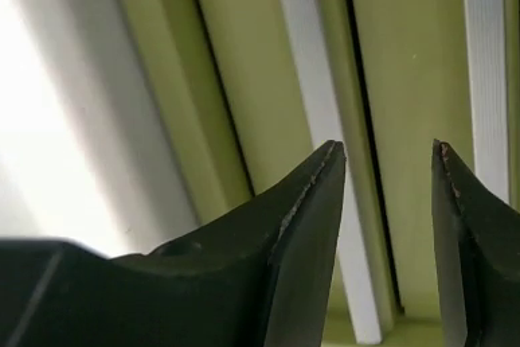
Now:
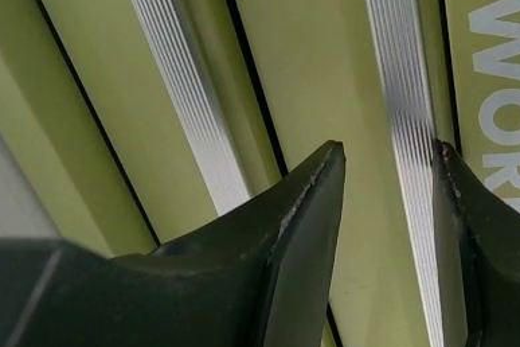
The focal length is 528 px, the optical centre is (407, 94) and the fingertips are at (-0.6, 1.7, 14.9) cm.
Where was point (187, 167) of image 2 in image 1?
[289, 99]
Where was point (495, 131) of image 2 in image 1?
out of view
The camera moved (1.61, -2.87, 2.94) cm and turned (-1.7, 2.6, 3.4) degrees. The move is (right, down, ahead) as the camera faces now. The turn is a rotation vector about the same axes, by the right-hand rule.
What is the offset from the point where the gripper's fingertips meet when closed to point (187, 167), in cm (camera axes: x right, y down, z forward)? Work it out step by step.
Match in image 1: (289, 99)
Lens distortion: small
With the camera's turn undone = (289, 99) rotated by (1.7, -2.6, -3.4) degrees = (264, 91)
Shift in x = 264 − 187 = 77 px
Pixels from centre = 264 − 407 = -143 px
Depth = (focal length × move right − pixels from centre × move ahead) ÷ shift = (528 × 1.61 − (-143) × 2.94) ÷ 77 = (850.08 − (-420.42)) ÷ 77 = 1270.5 ÷ 77 = 16.5 cm
Right of the camera = (x − centre x) × depth ÷ focal length = (187 − 407) × 16.5 ÷ 528 = -6.9 cm
Down from the camera = (y − centre y) × depth ÷ focal length = (167 − 94) × 16.5 ÷ 528 = 2.3 cm
From the fingertips = (right, down, depth) − fingertips = (-6.9, 2.3, 16.5) − (-0.6, 1.7, 14.9) = (-6.3, 0.6, 1.6) cm
Between the fingers? no
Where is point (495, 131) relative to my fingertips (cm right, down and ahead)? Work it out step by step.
Match in image 1: out of view, so can't triangulate
Estimated depth ≈ 14.1 cm
Right of the camera = (x − centre x) × depth ÷ focal length = (495 − 407) × 14.1 ÷ 528 = 2.4 cm
Down from the camera = (y − centre y) × depth ÷ focal length = (131 − 94) × 14.1 ÷ 528 = 1.0 cm
From the fingertips = (right, down, depth) − fingertips = (2.4, 1.0, 14.1) − (-0.6, 1.7, 14.9) = (3.0, -0.7, -0.8) cm
Between the fingers? maybe
